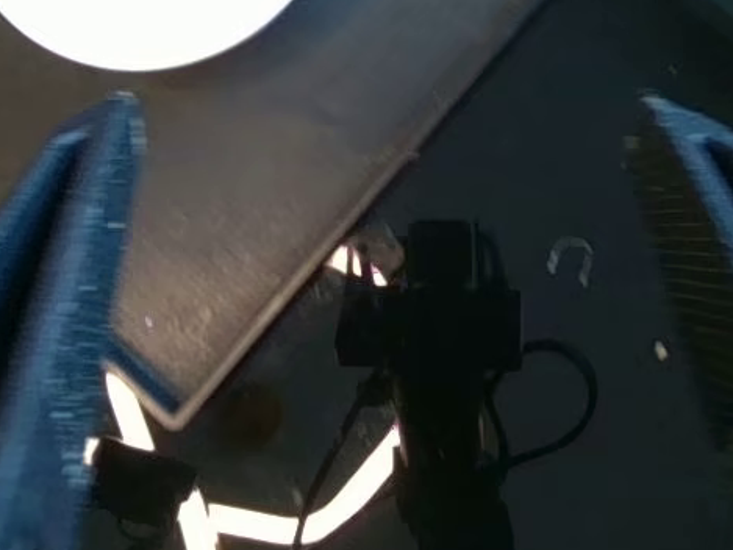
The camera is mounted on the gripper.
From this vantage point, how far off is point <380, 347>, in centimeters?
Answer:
roughly 35.0 cm
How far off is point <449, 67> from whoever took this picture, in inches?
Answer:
roughly 13.4 in
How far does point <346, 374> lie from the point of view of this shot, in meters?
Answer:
roughly 0.350 m
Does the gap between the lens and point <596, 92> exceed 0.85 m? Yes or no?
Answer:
no
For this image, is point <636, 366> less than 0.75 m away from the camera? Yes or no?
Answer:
yes
